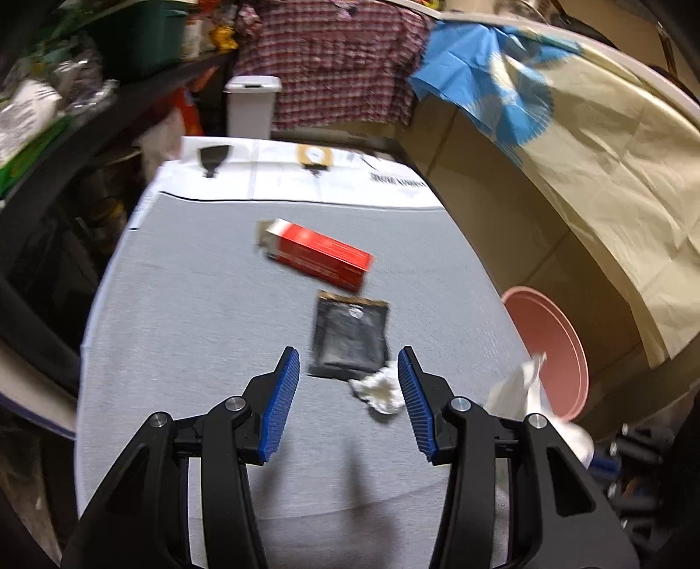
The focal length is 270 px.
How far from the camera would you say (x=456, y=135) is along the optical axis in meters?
0.781

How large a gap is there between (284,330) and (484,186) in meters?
0.740

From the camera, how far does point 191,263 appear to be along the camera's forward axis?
9.34 inches

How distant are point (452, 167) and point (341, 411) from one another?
0.896 meters

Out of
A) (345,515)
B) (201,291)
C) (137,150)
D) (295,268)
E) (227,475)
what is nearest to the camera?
(227,475)

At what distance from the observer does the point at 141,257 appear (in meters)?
0.212

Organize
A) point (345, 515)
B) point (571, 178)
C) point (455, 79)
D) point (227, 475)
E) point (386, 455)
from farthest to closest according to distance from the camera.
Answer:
point (455, 79)
point (571, 178)
point (386, 455)
point (345, 515)
point (227, 475)

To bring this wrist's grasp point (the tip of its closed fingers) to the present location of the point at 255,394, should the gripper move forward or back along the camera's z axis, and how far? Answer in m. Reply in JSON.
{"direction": "back", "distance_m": 0.049}

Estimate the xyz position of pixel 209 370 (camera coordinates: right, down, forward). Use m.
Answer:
(-0.111, 0.067, 0.184)

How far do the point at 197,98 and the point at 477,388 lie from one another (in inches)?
43.18

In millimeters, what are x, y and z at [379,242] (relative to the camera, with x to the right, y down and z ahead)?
(36, -53, 328)

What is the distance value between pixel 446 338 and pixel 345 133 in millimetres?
1210

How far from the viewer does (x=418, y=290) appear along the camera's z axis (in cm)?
29.2

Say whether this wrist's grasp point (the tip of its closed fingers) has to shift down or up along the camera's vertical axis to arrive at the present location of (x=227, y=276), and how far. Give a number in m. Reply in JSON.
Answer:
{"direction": "up", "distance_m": 0.043}

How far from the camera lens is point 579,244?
0.418 metres

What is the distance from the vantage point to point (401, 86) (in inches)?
36.33

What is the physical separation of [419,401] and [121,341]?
22.7 cm

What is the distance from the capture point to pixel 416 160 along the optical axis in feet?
3.427

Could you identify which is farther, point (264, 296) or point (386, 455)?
point (264, 296)

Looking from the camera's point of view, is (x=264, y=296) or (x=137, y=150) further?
(x=137, y=150)

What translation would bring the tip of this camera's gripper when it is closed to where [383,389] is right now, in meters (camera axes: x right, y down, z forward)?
(0.026, 0.047, 0.068)

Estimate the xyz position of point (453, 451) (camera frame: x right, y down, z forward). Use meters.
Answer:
(0.029, 0.047, 0.061)

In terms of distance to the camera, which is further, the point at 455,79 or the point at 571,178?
the point at 455,79

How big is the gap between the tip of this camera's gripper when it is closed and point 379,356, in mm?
107

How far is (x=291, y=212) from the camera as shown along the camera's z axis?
1.071 feet

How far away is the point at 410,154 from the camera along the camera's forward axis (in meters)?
1.078

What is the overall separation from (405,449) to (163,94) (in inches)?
23.14
